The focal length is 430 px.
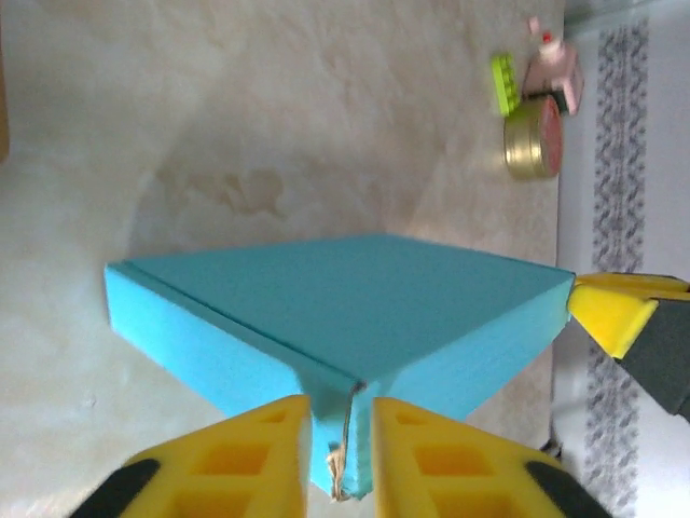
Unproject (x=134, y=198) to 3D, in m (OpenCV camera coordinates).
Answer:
(-0.089, -0.028, 0.184)

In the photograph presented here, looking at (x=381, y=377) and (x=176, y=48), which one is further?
(x=176, y=48)

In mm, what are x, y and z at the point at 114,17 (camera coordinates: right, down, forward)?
(-94, -103, 177)

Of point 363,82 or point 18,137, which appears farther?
point 363,82

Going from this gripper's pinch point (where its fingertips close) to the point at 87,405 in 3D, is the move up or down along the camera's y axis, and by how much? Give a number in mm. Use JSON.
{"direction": "down", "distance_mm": 24}

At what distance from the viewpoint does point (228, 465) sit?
2.87 inches

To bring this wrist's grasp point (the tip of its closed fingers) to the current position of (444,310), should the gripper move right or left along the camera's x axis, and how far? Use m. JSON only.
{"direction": "right", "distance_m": 0.037}

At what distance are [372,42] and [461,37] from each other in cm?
15.7

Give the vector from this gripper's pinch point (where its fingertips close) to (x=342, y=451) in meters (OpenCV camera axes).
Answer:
(0.000, 0.009, 0.003)

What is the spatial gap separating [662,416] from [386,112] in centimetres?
63.2

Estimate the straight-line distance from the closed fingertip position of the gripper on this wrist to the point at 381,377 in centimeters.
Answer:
1.3

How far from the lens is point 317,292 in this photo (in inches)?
6.14

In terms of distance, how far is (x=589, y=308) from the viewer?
0.719 feet

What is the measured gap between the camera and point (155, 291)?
5.72 inches

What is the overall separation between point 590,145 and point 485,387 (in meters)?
0.720

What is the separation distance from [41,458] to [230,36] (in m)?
0.209

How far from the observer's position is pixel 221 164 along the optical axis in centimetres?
21.7

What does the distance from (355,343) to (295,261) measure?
89 millimetres

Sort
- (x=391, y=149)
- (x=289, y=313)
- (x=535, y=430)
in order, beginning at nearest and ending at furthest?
(x=289, y=313), (x=391, y=149), (x=535, y=430)

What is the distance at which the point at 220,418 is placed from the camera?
8.55 inches

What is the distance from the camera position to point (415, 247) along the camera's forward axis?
0.257 m

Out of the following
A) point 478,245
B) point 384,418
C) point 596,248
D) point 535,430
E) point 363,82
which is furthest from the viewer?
point 596,248

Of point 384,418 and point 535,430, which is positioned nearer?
point 384,418

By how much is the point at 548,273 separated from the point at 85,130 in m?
0.230

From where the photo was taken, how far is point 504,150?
0.502m

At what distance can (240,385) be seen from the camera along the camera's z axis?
0.394ft

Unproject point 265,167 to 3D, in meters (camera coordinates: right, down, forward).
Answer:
(-0.040, -0.053, 0.238)
